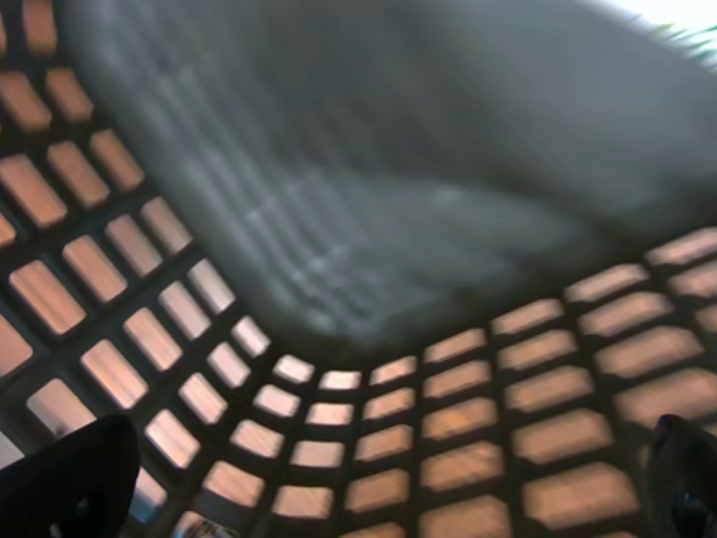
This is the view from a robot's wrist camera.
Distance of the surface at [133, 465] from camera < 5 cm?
No

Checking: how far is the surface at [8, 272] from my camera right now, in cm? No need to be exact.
Around 16 cm

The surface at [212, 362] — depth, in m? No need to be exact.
Around 0.22 m

